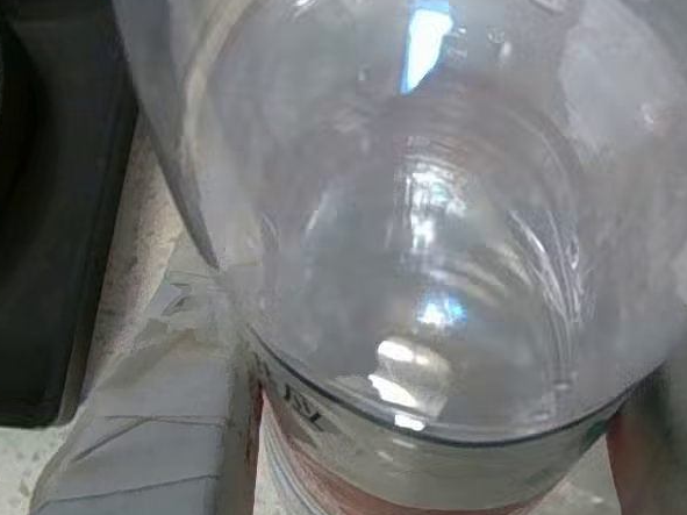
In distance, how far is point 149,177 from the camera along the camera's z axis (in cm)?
20.6

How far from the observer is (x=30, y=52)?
0.698 feet

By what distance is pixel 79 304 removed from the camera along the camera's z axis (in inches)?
7.11

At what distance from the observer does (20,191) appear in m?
0.200

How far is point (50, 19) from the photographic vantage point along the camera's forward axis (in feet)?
0.705

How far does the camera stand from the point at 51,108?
20.6 centimetres

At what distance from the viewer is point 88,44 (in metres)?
0.211

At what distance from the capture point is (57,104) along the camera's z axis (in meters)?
0.207

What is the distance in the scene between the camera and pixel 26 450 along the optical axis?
180mm
